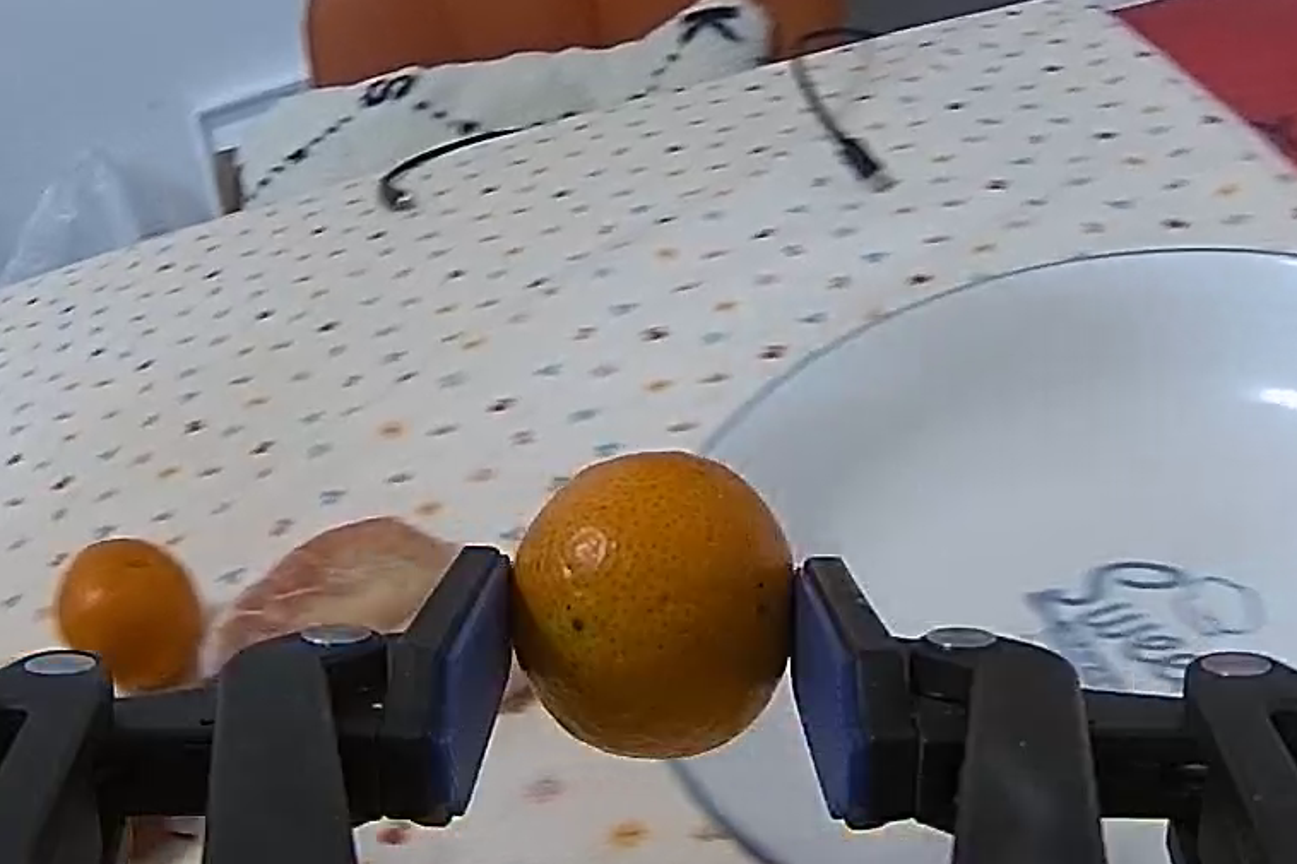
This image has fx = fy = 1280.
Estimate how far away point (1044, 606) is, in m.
0.261
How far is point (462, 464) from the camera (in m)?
0.385
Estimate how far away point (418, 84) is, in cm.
100.7
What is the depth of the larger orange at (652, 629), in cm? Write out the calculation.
Physical span ≈ 3.2 cm
Opposite edges: (652, 454), (652, 757)
Apparent span = 757 - 454 = 303 px
Depth = focal length * physical span / apparent span = 1280 * 3.2 / 303 = 13.5 cm
